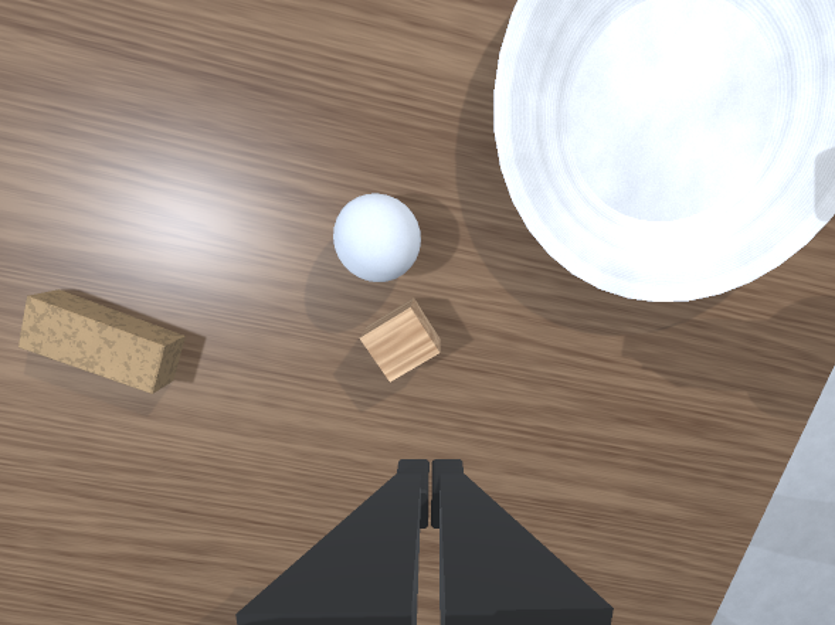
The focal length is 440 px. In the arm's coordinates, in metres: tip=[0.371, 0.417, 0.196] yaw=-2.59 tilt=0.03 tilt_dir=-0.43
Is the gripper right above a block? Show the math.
Block: pixel (401, 340)
Spot straight below the gripper: (435, 349)
Error right in the picture: about -0.018 m
Error up in the picture: about 0.004 m
Picture right, in the arm's axes = (cos(yaw), sin(yaw)) = (cos(-2.59), sin(-2.59)) = (-0.852, -0.524)
Picture up, in the arm's axes = (-sin(yaw), cos(yaw)) = (0.524, -0.852)
Move = error right * picture right + error up * picture up = -0.018 * (-0.852, -0.524) + 0.004 * (0.524, -0.852) = (0.017, 0.006) m
New position = tip + move = (0.371, 0.417) + (0.017, 0.006) = (0.388, 0.423) m
Distance to move = sqrt(0.017^2 + 0.006^2) = 0.018 m
Lined up (within 0.02 m)? 0.018 < 0.02, so yes
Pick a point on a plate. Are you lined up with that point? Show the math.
Plate: pixel (686, 132)
Spot straight below the gripper: (435, 349)
Error right in the picture: about 0.125 m
Error up in the picture: about 0.112 m
Picture right, in the arm's axes = (cos(yaw), sin(yaw)) = (cos(-2.59), sin(-2.59)) = (-0.852, -0.524)
Picture up, in the arm's axes = (-sin(yaw), cos(yaw)) = (0.524, -0.852)
Move = error right * picture right + error up * picture up = 0.125 * (-0.852, -0.524) + 0.112 * (0.524, -0.852) = (-0.048, -0.161) m
New position = tip + move = (0.371, 0.417) + (-0.048, -0.161) = (0.323, 0.256) m
Distance to move = sqrt((-0.048)^2 + (-0.161)^2) = 0.168 m
Lined up (within 0.02 m)? 0.168 >= 0.02, so no
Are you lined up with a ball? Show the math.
Ball: pixel (376, 237)
Spot straight below the gripper: (435, 349)
Error right in the picture: about -0.028 m
Error up in the picture: about 0.057 m
Picture right, in the arm's axes = (cos(yaw), sin(yaw)) = (cos(-2.59), sin(-2.59)) = (-0.852, -0.524)
Picture up, in the arm's axes = (-sin(yaw), cos(yaw)) = (0.524, -0.852)
Move = error right * picture right + error up * picture up = -0.028 * (-0.852, -0.524) + 0.057 * (0.524, -0.852) = (0.054, -0.034) m
New position = tip + move = (0.371, 0.417) + (0.054, -0.034) = (0.425, 0.383) m
Distance to move = sqrt(0.054^2 + (-0.034)^2) = 0.064 m
Lined up (within 0.02 m)? 0.064 >= 0.02, so no
